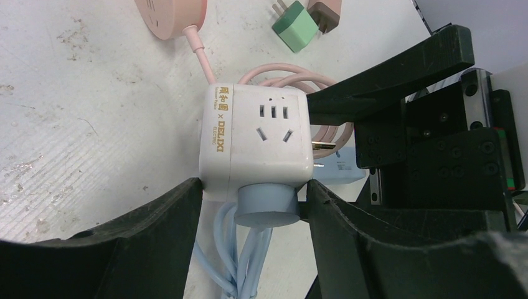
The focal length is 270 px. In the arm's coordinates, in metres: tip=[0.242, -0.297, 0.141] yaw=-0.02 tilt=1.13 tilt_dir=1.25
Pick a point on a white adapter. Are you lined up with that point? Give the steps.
White adapter: at (255, 146)
Where the gripper would land if it went straight down: (253, 183)
Gap right in the image ≈ -0.008 m
Gap up in the image ≈ 0.018 m
Image right, in the arm's axes = (cos(yaw), sin(yaw)) = (cos(-0.02), sin(-0.02)) = (1.000, -0.020)
Image up, in the arm's axes = (-sin(yaw), cos(yaw)) = (0.020, 1.000)
Move = gap right * image right + gap up * image up = -0.008 * (1.000, -0.020) + 0.018 * (0.020, 1.000) = (-0.008, 0.018) m
New position = tip + move = (0.242, -0.297) + (-0.008, 0.018) = (0.234, -0.279) m
Length of the move = sqrt((-0.008)^2 + 0.018^2) = 0.01970 m
Lined up (within 0.02 m)? 0.01970 < 0.02, so yes
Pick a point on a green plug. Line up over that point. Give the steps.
Green plug: at (296, 28)
Where the gripper would land if it went straight down: (253, 183)
Gap right in the image ≈ 0.112 m
Gap up in the image ≈ 0.191 m
Image right, in the arm's axes = (cos(yaw), sin(yaw)) = (cos(-0.02), sin(-0.02)) = (1.000, -0.020)
Image up, in the arm's axes = (-sin(yaw), cos(yaw)) = (0.020, 1.000)
Move = gap right * image right + gap up * image up = 0.112 * (1.000, -0.020) + 0.191 * (0.020, 1.000) = (0.116, 0.189) m
New position = tip + move = (0.242, -0.297) + (0.116, 0.189) = (0.358, -0.108) m
Length of the move = sqrt(0.116^2 + 0.189^2) = 0.222 m
Lined up already (within 0.02 m)? 0.222 >= 0.02, so no
